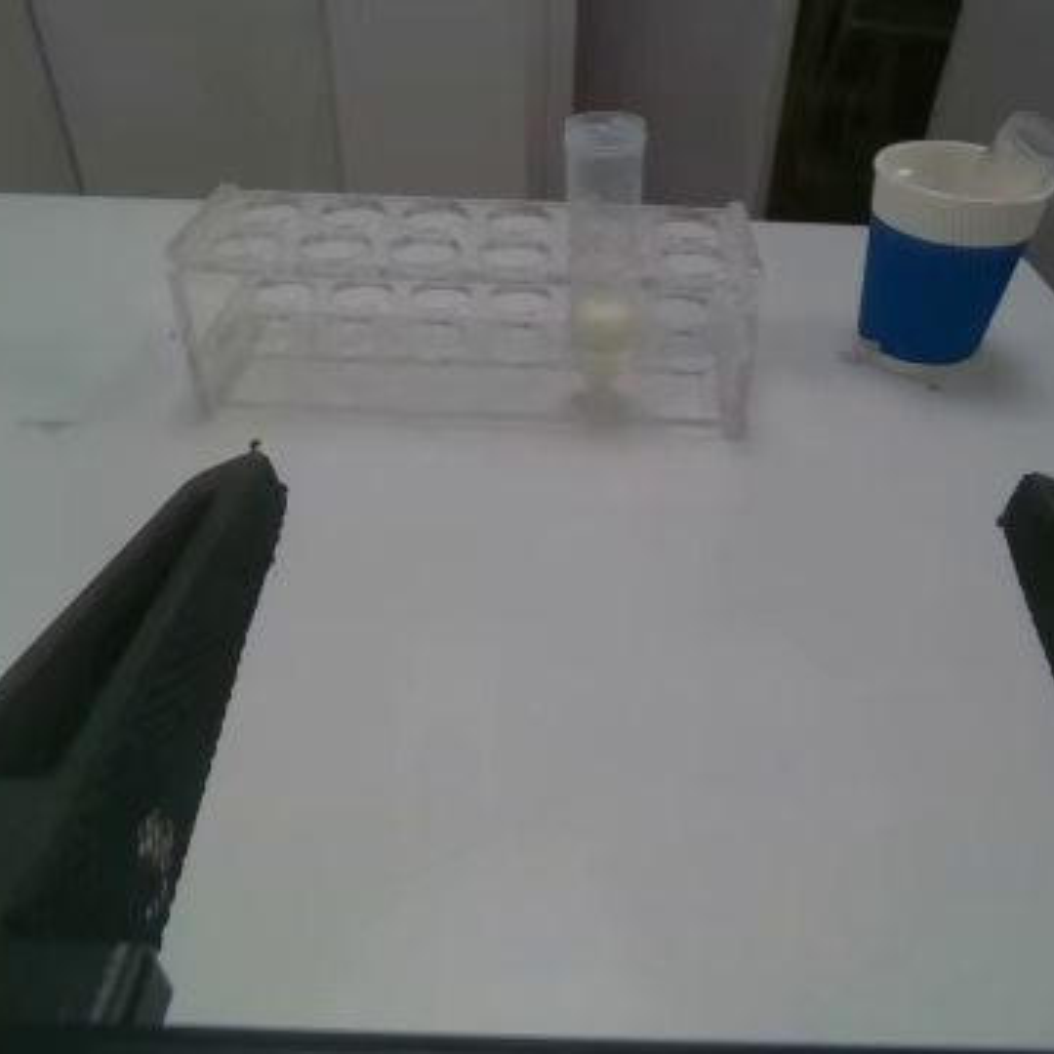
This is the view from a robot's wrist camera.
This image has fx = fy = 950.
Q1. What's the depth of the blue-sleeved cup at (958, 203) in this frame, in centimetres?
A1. It's 39.5 centimetres away.

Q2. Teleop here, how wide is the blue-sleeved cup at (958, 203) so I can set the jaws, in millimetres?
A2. The blue-sleeved cup at (958, 203): about 66 millimetres.

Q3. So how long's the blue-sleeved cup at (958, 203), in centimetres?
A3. 10.4 centimetres.

